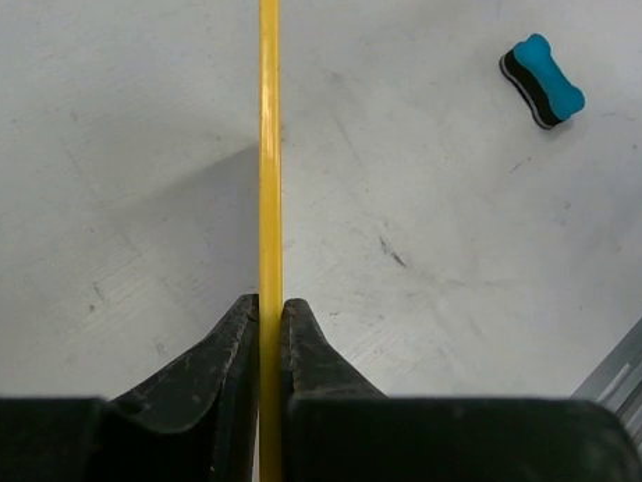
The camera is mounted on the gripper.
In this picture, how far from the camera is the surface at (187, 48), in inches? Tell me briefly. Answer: The distance from the camera to the surface at (187, 48) is 14.3 inches.
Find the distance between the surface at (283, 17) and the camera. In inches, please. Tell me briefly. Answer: In camera coordinates, the surface at (283, 17) has a depth of 15.5 inches.
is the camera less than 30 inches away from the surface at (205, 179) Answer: yep
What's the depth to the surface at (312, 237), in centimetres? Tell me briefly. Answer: From the viewpoint of this photo, the surface at (312, 237) is 36.3 centimetres away.
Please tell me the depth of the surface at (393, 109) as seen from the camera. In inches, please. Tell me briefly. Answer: The distance from the camera to the surface at (393, 109) is 16.1 inches.
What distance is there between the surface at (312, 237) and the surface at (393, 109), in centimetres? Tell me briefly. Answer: Going straight from the surface at (312, 237) to the surface at (393, 109) covers 12.0 centimetres.
